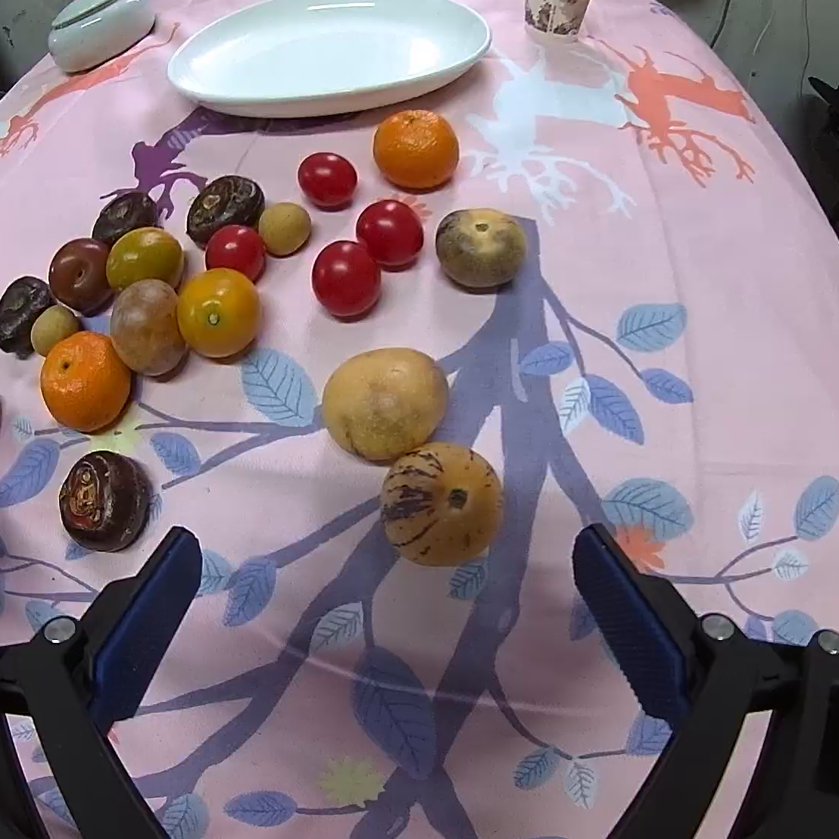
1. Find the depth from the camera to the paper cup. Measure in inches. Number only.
11.7
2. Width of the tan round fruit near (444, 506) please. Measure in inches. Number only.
1.6
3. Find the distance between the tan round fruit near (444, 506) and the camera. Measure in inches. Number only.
5.6
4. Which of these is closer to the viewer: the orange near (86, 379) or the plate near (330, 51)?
orange
